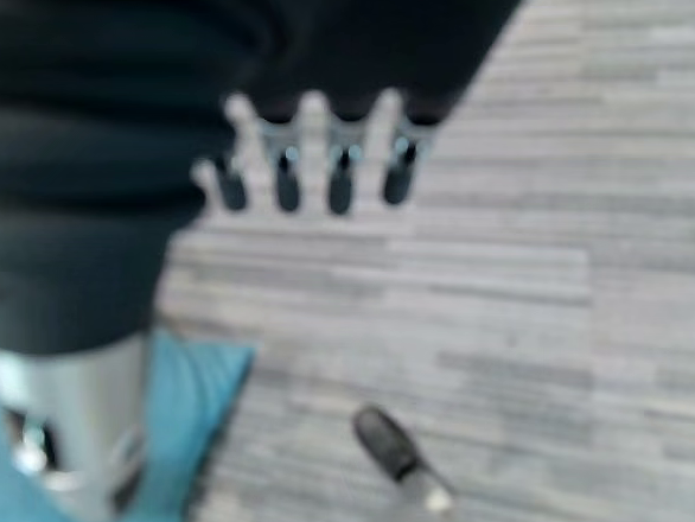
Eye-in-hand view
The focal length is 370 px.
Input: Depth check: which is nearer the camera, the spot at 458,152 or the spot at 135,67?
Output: the spot at 135,67
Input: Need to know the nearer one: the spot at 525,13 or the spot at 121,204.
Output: the spot at 121,204
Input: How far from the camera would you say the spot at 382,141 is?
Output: 68.8 cm
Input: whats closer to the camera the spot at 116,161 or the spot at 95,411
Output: the spot at 116,161
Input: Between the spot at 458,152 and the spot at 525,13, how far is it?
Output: 31.4 cm
